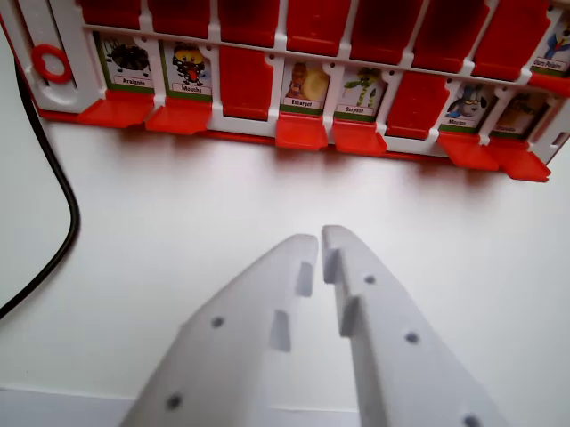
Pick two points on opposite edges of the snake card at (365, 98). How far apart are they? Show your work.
Real size ~ 2.3 cm
Edges: (342, 92), (379, 103)
Apparent size = sqrt((379 - 342)**2 + (103 - 92)**2) = 39 px
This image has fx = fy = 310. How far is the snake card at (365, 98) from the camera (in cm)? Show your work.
Depth = focal length * real size / apparent size = 310 * 2.3 / 39 = 18.3 cm
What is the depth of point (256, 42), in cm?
14.9
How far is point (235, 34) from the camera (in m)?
0.147
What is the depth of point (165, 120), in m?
0.156
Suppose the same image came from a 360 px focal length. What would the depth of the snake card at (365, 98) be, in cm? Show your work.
Depth = focal length * real size / apparent size = 360 * 2.3 / 39 = 21.2 cm
